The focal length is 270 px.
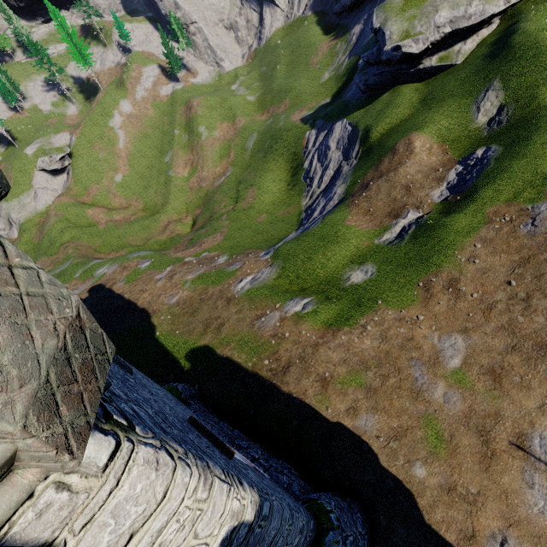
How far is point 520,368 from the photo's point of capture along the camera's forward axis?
520 inches

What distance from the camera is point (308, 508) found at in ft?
32.6

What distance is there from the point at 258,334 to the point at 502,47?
1240 inches

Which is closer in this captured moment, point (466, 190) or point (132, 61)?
point (466, 190)

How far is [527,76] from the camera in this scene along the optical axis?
69.9 ft

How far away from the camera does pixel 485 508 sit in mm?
10539

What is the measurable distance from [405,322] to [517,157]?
14293 mm

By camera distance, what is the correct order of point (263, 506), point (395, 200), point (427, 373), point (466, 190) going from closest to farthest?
point (263, 506)
point (427, 373)
point (466, 190)
point (395, 200)

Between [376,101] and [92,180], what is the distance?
5589 centimetres

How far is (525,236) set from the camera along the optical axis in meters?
16.2

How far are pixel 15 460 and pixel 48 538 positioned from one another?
1.35 meters

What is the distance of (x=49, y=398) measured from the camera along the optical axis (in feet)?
5.07

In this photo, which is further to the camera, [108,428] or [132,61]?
[132,61]

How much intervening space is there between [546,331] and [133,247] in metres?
49.3

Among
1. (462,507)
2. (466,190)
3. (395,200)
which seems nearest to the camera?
(462,507)

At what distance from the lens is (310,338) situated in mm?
18078

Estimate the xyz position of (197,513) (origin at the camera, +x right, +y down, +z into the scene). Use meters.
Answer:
(-1.04, 3.25, 3.71)

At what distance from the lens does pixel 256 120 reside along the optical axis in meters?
54.9

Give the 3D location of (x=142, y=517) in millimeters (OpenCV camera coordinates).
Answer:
(-1411, 2624, 2941)

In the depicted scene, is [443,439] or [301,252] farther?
[301,252]

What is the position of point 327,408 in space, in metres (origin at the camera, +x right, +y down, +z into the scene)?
(2.91, 7.21, 14.65)

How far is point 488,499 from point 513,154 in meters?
21.2

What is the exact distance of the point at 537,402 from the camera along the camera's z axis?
12.3 metres
